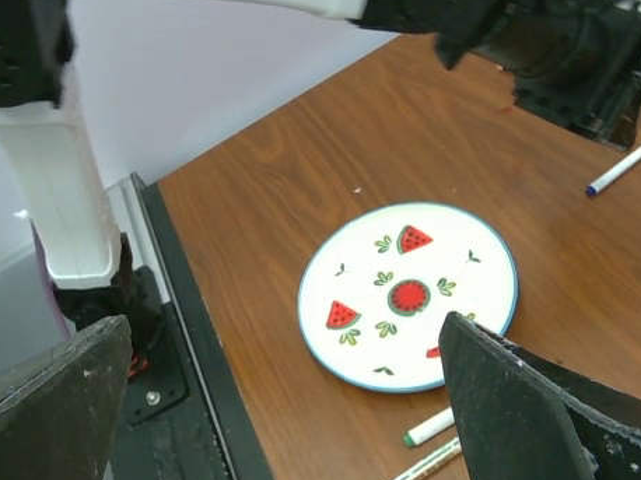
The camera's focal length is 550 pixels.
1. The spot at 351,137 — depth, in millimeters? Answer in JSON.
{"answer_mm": 705}
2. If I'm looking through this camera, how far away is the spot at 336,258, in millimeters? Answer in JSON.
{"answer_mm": 581}
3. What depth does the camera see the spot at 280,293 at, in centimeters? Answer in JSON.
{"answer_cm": 59}
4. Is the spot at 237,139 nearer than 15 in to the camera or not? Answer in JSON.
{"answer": false}
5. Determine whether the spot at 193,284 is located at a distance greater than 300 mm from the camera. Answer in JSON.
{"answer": true}
